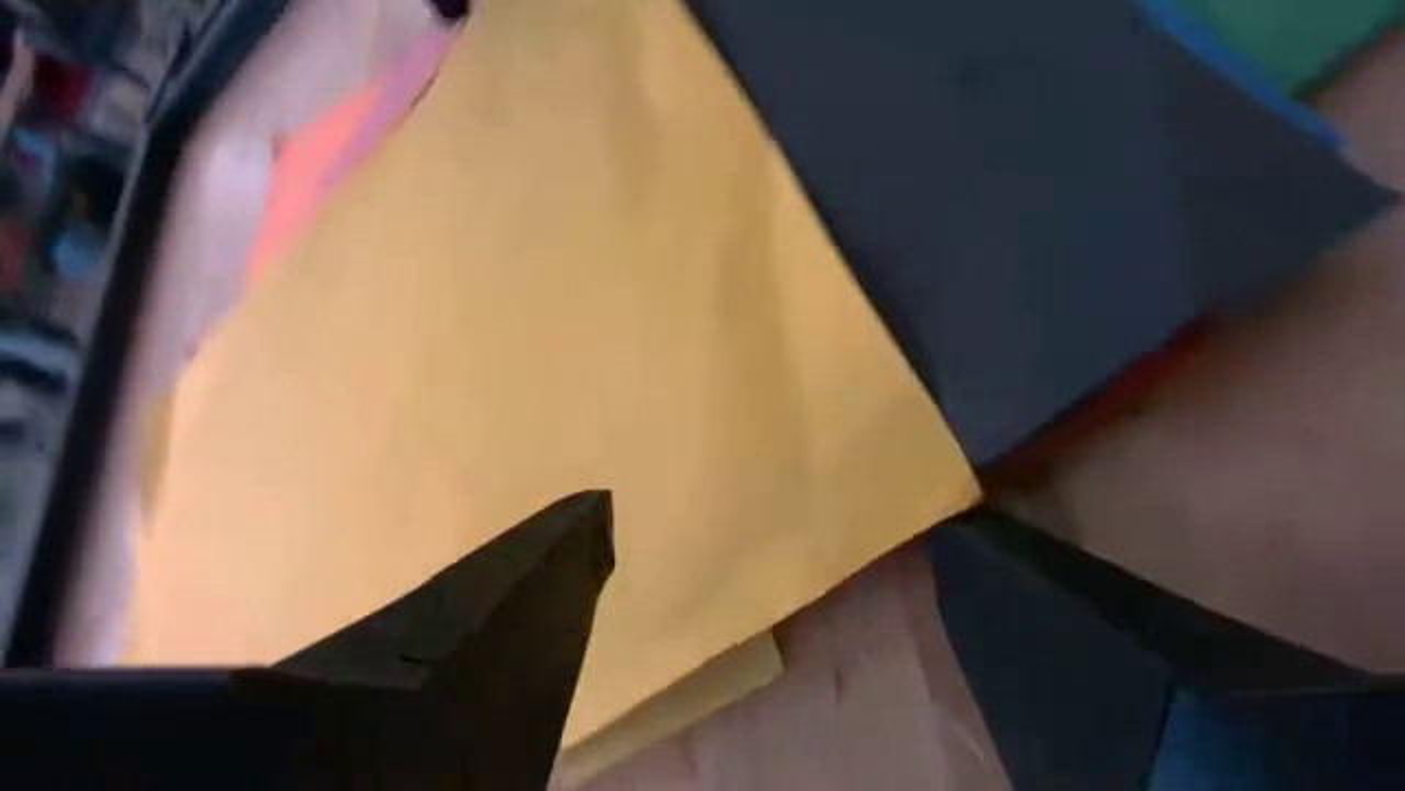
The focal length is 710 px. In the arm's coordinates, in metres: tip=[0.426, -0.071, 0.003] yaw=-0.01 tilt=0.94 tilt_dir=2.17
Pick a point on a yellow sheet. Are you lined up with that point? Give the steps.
Yellow sheet: at (558, 317)
Going straight down, the gripper lands at: (793, 531)
Gap right in the picture ≈ -0.057 m
Gap up in the picture ≈ 0.054 m
Picture right, in the arm's axes = (cos(yaw), sin(yaw)) = (cos(-0.01), sin(-0.01)) = (1.000, -0.010)
Picture up, in the arm's axes = (-sin(yaw), cos(yaw)) = (0.010, 1.000)
Move = gap right × picture right + gap up × picture up = -0.057 × (1.000, -0.010) + 0.054 × (0.010, 1.000) = (-0.056, 0.055) m
New position = tip + move = (0.426, -0.071) + (-0.056, 0.055) = (0.370, -0.016) m
Length of the move = √((-0.056)² + 0.055²) = 0.078 m
Lined up (within 0.02 m)? 0.078 ≥ 0.02, so no
